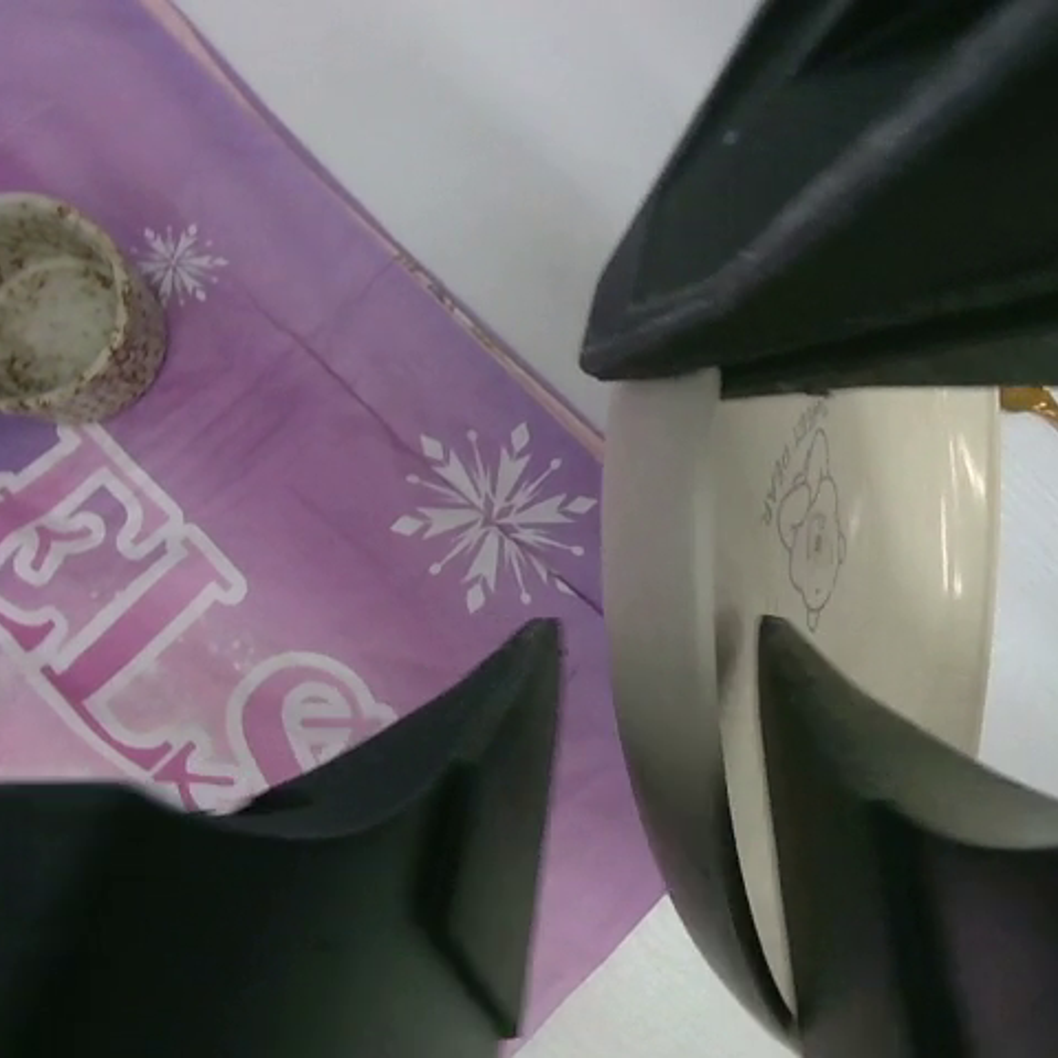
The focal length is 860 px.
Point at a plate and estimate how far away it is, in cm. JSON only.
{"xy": [838, 512], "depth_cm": 18.1}
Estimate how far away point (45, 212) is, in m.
0.279
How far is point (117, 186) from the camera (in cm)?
31.7
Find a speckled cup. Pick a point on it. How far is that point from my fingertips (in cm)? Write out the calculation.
Where the fingertips would meet: pixel (656, 641), depth ≈ 14.9 cm
Speckled cup: pixel (49, 329), depth ≈ 30.5 cm
Ahead = object depth - fingertip depth = 30.5 - 14.9 = 15.6 cm
Right of the fingertips ≈ -21.6 cm
Down from the fingertips ≈ -9.1 cm
Total distance = √(ahead² + right² + down²) = √(15.6² + (-21.6)² + (-9.1)²) = 28.2 cm
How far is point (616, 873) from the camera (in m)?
0.313
